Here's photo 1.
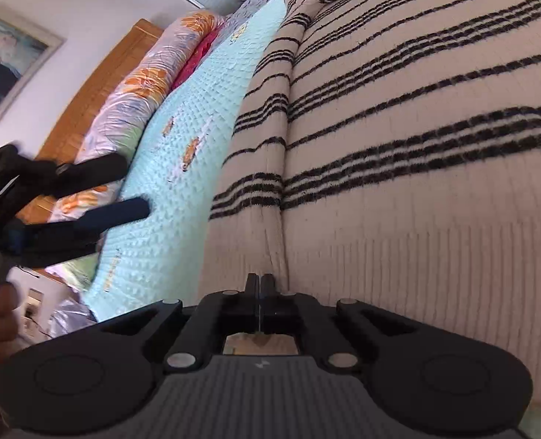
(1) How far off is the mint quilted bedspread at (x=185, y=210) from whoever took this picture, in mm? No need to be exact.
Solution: 349 mm
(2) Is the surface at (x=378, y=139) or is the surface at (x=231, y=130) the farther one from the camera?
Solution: the surface at (x=231, y=130)
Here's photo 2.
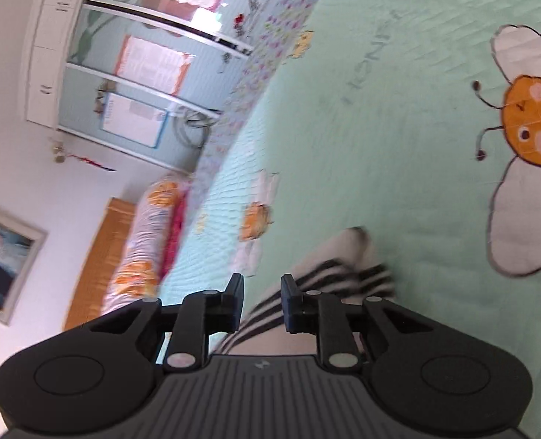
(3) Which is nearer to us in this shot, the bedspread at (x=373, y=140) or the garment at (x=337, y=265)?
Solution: the garment
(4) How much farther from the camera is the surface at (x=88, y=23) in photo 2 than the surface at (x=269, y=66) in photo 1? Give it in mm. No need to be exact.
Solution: 1235 mm
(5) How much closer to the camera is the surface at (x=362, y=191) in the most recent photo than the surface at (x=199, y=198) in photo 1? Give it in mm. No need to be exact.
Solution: 145 mm
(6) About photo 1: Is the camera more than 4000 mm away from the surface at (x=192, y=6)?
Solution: no
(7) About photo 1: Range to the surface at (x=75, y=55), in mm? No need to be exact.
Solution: 1251 mm
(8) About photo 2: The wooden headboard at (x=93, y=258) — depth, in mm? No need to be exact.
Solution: 1311 mm
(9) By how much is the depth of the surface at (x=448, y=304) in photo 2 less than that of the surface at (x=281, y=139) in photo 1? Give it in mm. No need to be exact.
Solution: 94 mm
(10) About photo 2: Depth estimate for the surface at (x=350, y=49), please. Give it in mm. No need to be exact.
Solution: 261 mm
